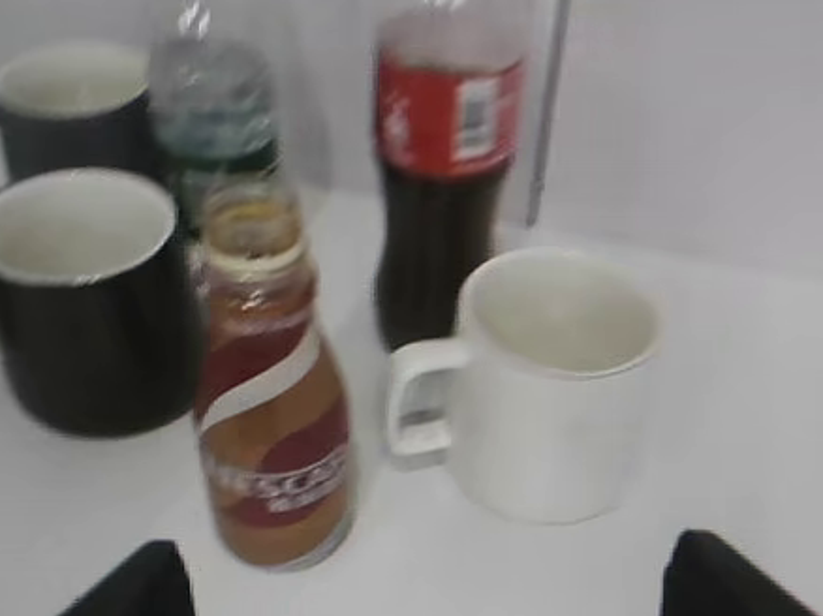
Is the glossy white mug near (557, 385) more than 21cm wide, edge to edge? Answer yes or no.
No.

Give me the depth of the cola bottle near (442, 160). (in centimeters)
About 35.3cm from the camera.

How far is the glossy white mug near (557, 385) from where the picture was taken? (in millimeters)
The depth is 314mm.

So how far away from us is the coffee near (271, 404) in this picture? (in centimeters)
Approximately 28.1cm.

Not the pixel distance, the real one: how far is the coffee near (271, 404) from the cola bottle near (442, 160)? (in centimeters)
About 13.0cm, straight-line.

